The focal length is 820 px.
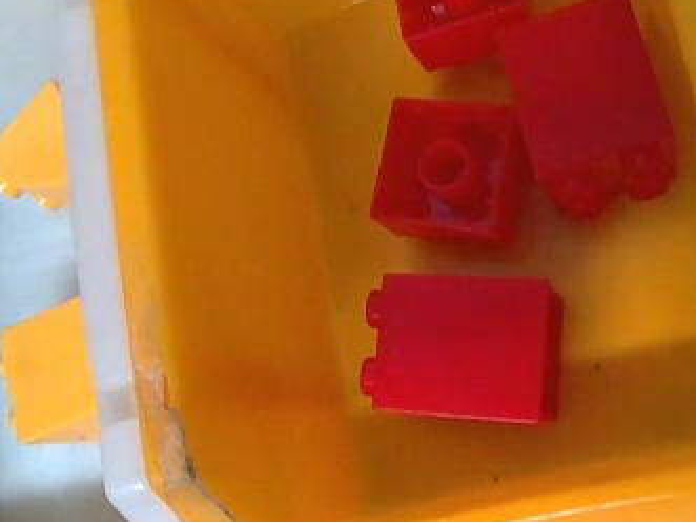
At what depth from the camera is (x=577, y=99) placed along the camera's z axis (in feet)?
0.594

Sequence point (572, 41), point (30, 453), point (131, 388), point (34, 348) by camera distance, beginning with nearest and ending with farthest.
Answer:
point (131, 388), point (572, 41), point (34, 348), point (30, 453)

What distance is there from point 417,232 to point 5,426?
5.91 inches

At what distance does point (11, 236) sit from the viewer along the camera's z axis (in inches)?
11.07

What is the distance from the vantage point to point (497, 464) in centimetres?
20.3

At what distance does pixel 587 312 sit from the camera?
7.94 inches

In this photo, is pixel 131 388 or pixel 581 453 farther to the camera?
pixel 581 453

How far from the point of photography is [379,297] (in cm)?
19.2

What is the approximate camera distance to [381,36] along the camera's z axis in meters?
0.238

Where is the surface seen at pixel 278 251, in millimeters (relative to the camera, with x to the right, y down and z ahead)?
(-17, -2, 208)

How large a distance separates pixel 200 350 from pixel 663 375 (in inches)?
4.29

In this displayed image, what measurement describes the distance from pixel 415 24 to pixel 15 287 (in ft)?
0.512

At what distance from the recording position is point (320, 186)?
236 mm

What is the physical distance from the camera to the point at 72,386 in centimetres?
22.1

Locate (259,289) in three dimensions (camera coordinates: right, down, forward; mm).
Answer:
(-20, 7, 195)

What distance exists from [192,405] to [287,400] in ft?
0.123

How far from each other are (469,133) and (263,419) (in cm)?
8.4

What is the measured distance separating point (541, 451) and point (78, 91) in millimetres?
135

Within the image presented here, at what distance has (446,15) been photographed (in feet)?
0.696

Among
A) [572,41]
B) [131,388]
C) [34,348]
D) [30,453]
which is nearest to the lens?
[131,388]

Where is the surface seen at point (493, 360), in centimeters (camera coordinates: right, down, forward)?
(3.2, 2.2, 17.6)

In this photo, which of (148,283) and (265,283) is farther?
(265,283)

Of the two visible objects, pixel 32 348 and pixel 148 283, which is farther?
pixel 32 348
